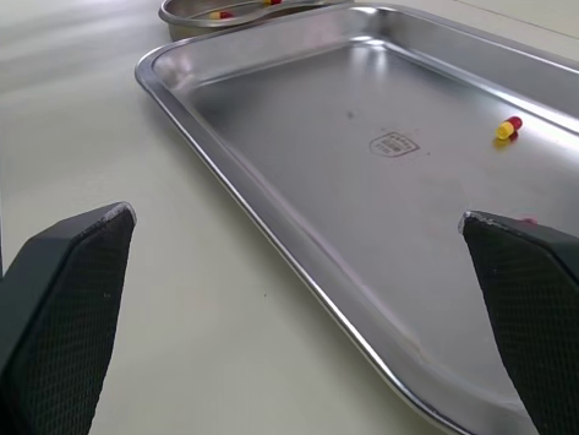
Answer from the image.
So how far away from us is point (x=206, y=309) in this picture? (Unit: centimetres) About 17 cm
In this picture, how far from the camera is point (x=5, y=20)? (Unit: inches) About 18 in
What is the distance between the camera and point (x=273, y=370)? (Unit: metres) About 0.15 m
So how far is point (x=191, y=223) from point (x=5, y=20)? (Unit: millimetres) About 414 mm
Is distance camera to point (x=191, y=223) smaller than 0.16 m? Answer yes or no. No
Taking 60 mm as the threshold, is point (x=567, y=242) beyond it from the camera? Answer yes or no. Yes
